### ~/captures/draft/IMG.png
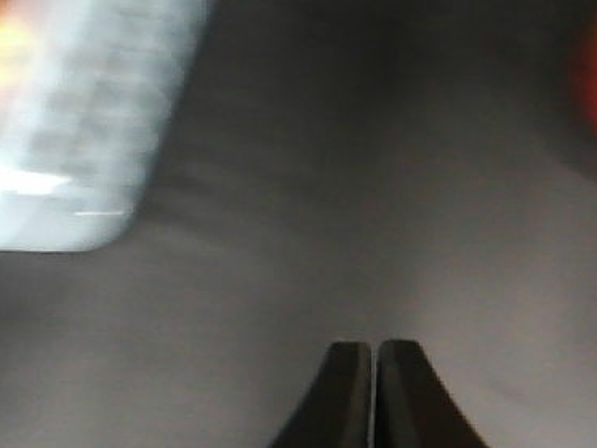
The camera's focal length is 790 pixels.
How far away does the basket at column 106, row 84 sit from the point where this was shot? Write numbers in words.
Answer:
Three hundred twenty-four millimetres.
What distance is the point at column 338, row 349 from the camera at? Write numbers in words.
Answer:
One hundred eleven millimetres.
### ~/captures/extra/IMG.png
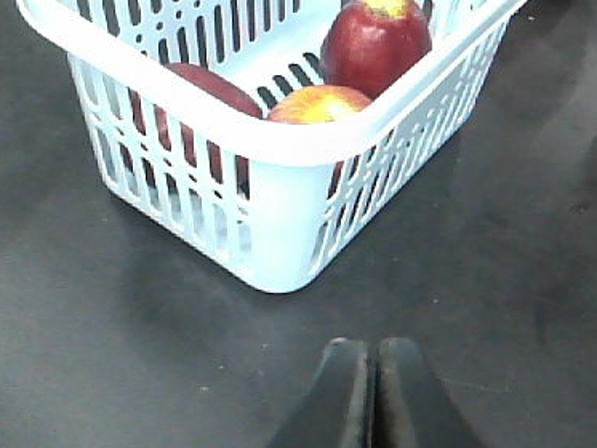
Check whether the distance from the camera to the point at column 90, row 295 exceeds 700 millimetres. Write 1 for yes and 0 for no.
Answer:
0
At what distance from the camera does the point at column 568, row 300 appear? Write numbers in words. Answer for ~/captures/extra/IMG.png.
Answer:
Four hundred sixty-four millimetres.
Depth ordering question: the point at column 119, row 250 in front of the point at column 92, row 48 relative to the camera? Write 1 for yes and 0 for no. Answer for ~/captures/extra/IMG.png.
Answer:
0
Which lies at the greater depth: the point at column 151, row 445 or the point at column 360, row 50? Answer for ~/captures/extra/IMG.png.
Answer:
The point at column 360, row 50.
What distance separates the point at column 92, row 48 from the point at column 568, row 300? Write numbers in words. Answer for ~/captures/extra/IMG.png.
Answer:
Two hundred ninety-nine millimetres.
